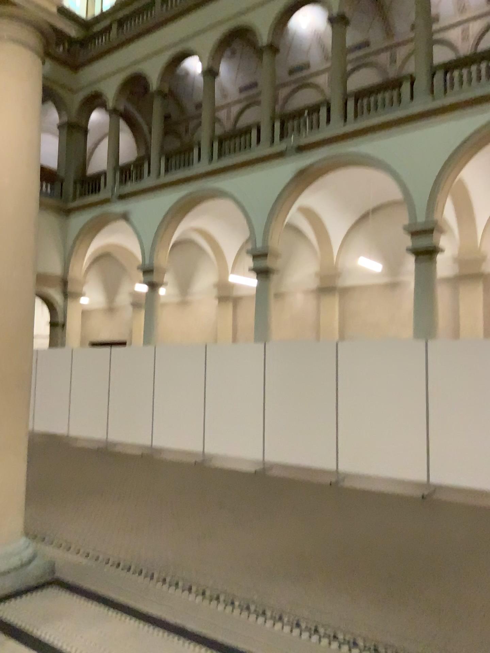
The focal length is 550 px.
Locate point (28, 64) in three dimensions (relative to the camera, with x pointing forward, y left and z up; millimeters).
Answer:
(4145, 1653, 1979)

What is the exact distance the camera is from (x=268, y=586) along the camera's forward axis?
3818 millimetres

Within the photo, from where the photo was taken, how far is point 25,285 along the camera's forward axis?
399 centimetres

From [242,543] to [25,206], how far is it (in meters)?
3.12

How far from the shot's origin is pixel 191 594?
3729mm

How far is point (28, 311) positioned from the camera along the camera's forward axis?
401 cm

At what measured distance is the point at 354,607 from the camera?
141 inches

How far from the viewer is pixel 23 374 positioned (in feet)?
13.0

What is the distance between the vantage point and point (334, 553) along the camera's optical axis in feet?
13.9

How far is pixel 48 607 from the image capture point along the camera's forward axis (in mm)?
3475

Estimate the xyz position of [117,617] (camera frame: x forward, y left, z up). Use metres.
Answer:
(3.47, 0.82, -1.86)

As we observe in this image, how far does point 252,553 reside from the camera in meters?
4.27

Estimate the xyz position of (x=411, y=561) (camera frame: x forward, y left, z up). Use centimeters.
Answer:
(408, -123, -177)

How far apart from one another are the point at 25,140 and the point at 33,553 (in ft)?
9.76
